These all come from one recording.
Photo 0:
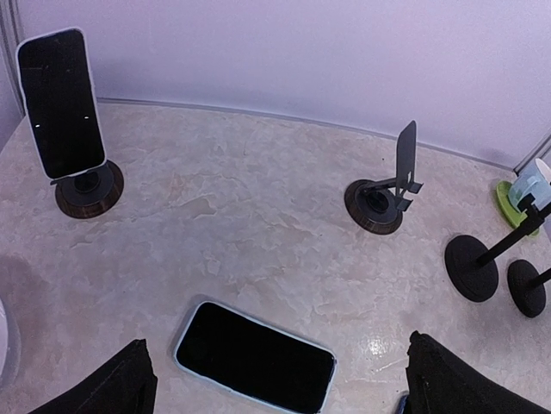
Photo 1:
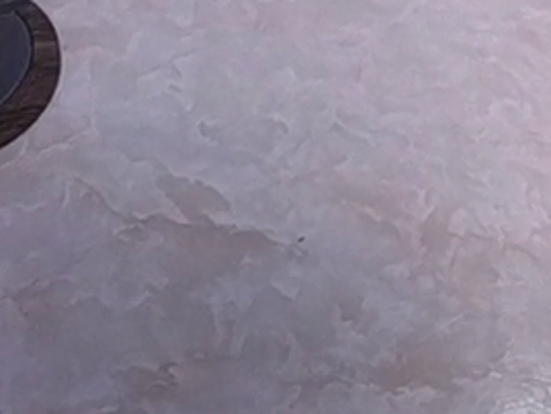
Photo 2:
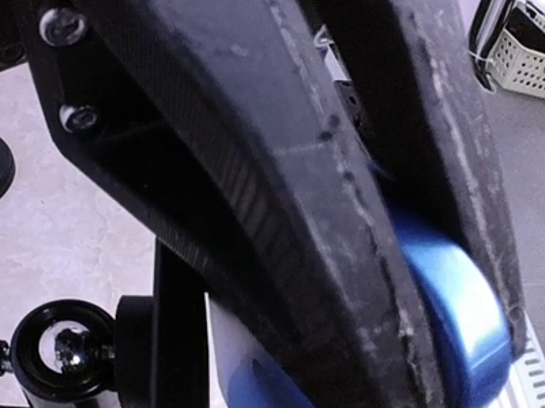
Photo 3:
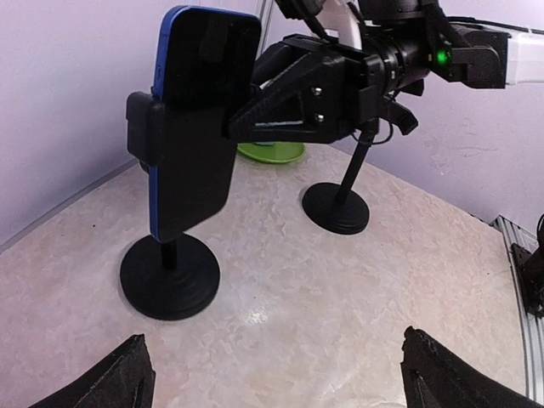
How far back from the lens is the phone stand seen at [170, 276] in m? 0.298 m
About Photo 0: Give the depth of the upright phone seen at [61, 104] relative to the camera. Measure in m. 0.230 m
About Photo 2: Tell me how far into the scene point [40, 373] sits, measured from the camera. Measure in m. 0.118 m
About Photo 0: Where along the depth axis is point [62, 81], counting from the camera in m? 0.220 m
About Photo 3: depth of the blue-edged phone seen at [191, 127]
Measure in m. 0.157 m
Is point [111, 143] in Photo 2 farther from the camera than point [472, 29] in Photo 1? nope
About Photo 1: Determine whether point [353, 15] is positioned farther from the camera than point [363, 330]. yep
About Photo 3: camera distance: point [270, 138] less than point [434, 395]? nope
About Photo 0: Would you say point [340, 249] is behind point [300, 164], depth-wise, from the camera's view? nope
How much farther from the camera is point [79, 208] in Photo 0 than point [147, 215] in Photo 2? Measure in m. 0.235 m
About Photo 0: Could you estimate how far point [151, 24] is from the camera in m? 0.366 m
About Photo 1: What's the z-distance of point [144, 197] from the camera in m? 0.270 m
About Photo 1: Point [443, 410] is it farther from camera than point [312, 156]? nope
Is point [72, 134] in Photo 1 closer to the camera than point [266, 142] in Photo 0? yep
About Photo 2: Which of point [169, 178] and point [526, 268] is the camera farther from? point [526, 268]
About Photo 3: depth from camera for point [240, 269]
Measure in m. 0.351 m
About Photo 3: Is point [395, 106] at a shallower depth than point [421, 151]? yep
